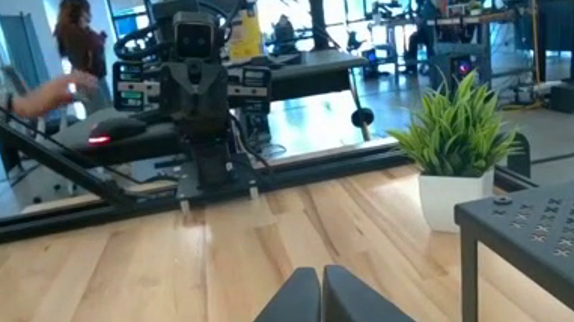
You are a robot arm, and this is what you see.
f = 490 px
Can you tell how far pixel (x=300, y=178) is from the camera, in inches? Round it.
Close to 30 in.
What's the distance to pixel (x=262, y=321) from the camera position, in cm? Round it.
The camera is 7 cm from pixel (x=262, y=321).
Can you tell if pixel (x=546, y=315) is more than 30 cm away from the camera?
Yes.
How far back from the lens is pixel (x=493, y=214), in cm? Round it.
Its depth is about 25 cm.
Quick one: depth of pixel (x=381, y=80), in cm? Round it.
Maybe 434 cm.
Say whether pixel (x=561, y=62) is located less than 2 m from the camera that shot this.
No.
